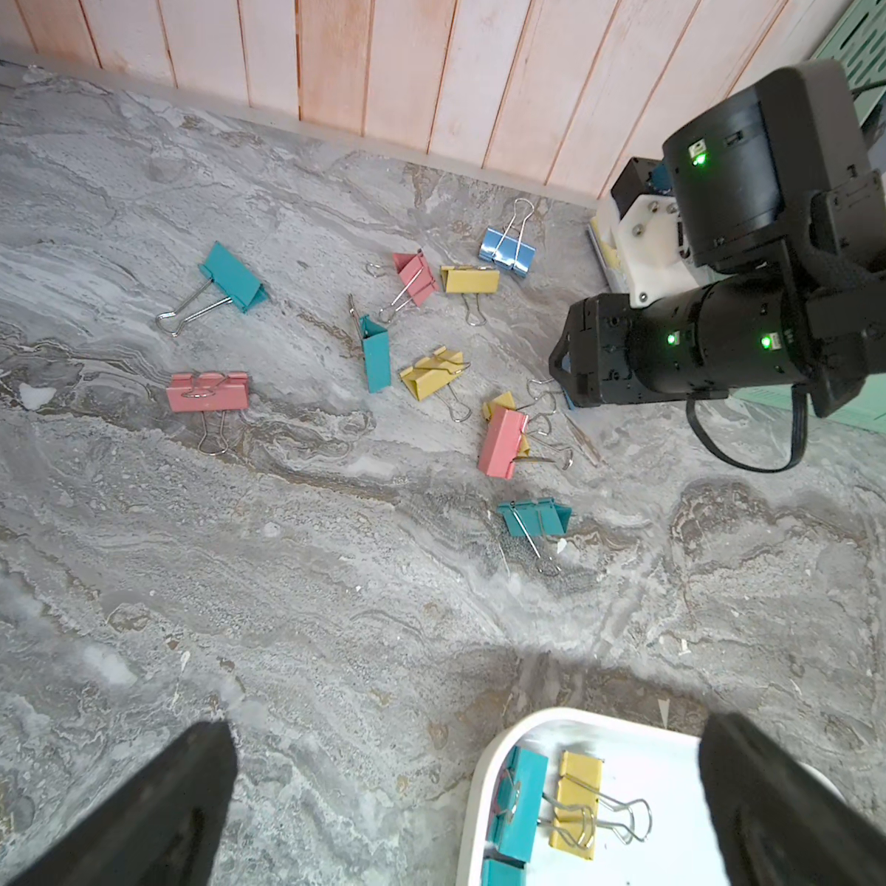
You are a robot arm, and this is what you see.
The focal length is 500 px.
From the fingertips, the nearer of the pink clip at <210, 392> and the teal binder clip at <225, 272> is the pink clip.
In the pointing direction, the distance still to close between the jaws and the yellow clip at <437, 371> is 33 cm.
